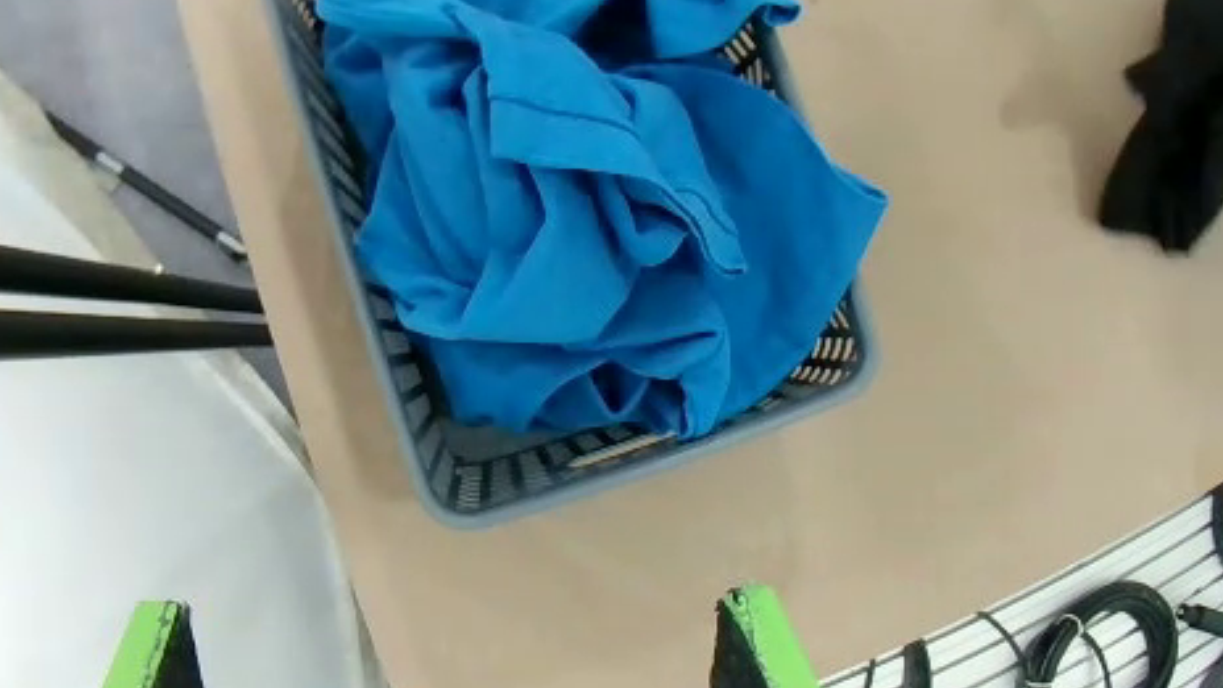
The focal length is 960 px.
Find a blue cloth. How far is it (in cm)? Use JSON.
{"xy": [610, 230], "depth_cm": 38.1}
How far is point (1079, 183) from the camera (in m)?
0.558
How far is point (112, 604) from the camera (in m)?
0.726
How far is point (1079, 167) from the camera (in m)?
0.557
